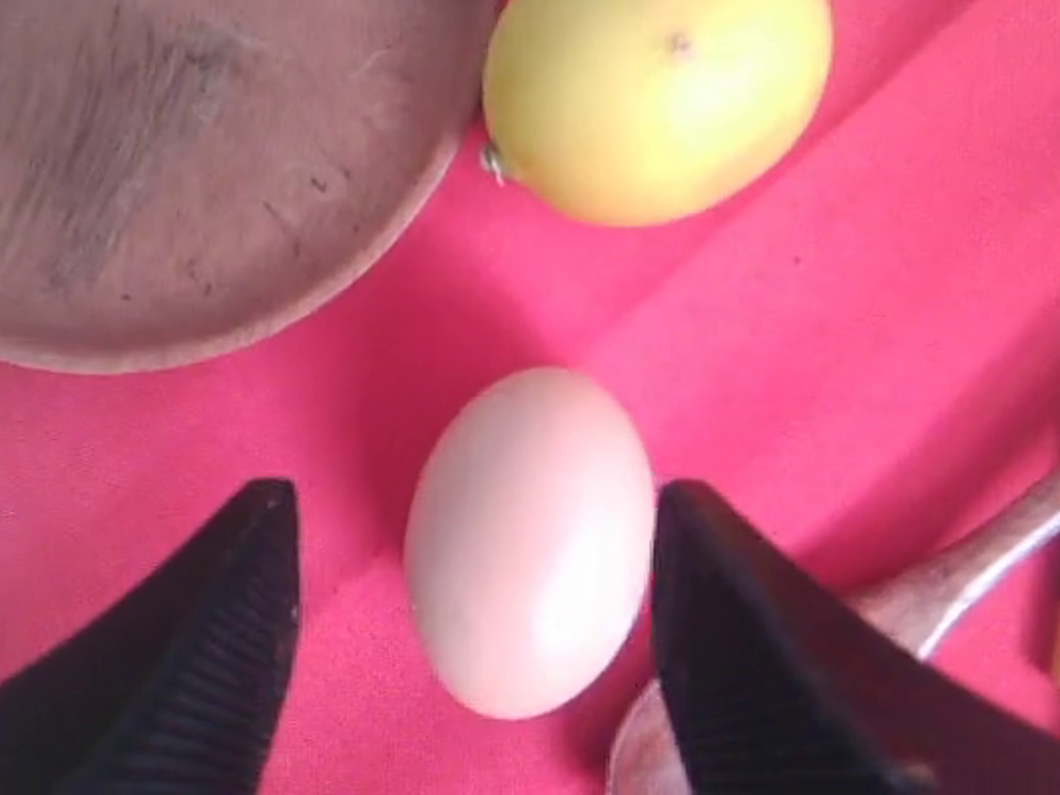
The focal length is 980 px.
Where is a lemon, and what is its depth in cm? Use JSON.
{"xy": [656, 56], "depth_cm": 15.3}
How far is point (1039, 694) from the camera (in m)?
0.180
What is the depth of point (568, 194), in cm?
16.8
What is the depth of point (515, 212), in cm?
19.9
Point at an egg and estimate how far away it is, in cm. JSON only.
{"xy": [529, 536], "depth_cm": 15.3}
